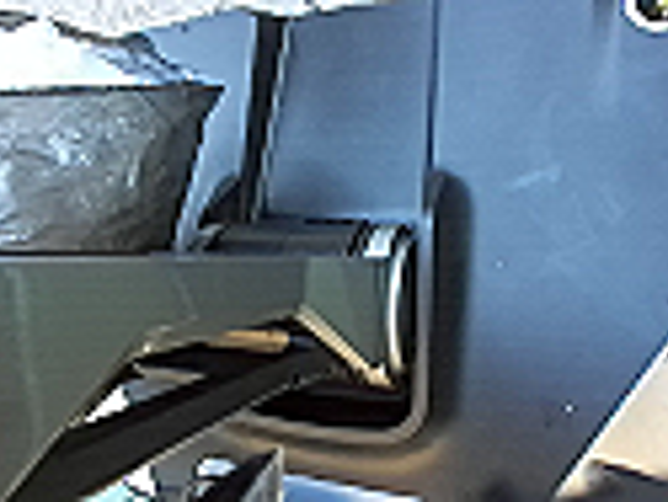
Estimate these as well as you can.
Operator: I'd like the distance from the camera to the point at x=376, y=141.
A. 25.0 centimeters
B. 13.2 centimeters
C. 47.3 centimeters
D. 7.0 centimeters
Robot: C
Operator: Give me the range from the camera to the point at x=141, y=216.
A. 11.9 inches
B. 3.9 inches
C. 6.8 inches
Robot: A
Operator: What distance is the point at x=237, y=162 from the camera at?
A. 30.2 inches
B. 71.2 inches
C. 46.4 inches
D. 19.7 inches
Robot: D
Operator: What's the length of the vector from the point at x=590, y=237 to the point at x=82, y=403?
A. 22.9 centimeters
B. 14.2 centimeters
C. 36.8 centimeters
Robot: C
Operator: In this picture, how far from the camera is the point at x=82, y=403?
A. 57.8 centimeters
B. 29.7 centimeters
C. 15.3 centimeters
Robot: C
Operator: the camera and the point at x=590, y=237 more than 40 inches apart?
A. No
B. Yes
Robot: A
